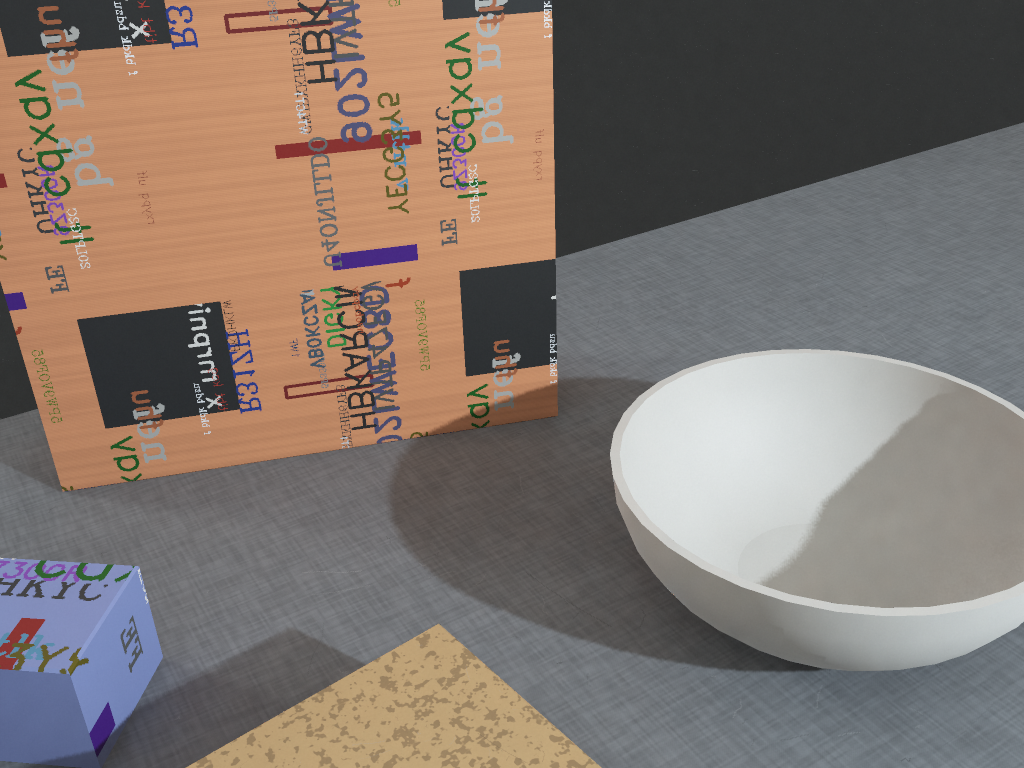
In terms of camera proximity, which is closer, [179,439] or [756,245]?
[179,439]

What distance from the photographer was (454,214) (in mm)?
396

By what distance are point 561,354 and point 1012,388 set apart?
190 millimetres

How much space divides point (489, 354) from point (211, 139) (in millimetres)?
131

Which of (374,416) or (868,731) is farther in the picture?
(374,416)

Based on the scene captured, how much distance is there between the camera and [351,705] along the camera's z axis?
0.277 meters

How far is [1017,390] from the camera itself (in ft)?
1.496

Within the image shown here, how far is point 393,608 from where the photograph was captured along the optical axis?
35.4cm

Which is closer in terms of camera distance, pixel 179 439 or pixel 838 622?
pixel 838 622

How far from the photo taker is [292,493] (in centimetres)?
41.0

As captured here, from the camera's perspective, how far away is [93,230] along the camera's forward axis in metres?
0.369

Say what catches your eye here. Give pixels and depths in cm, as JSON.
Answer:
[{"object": "bowl", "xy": [830, 505], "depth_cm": 38.4}]

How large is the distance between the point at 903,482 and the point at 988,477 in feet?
0.095

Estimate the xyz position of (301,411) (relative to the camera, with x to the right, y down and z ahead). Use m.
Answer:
(-0.081, 0.011, 0.421)

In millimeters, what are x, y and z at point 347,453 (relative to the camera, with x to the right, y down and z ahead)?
(-65, 27, 432)

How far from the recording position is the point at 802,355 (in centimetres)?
38.9

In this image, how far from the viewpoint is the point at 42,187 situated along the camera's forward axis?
0.359 meters

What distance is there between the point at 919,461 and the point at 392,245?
0.199 metres
